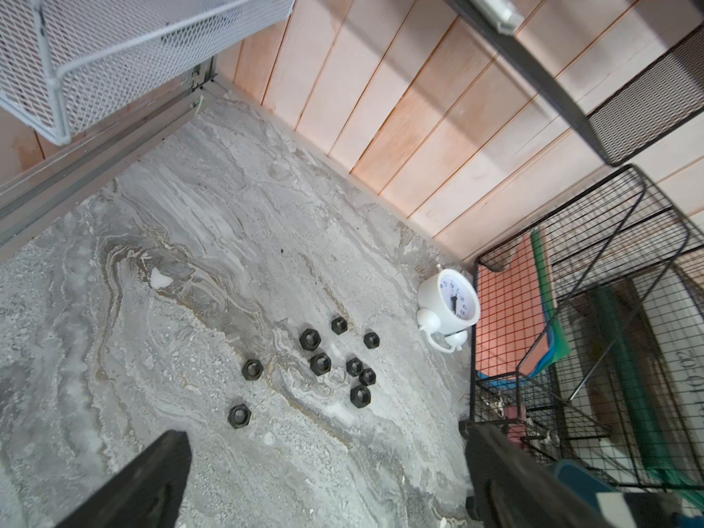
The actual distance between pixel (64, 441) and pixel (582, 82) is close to 61.6 centimeters.
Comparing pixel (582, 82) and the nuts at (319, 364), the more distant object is pixel (582, 82).
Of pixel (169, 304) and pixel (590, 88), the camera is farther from pixel (590, 88).
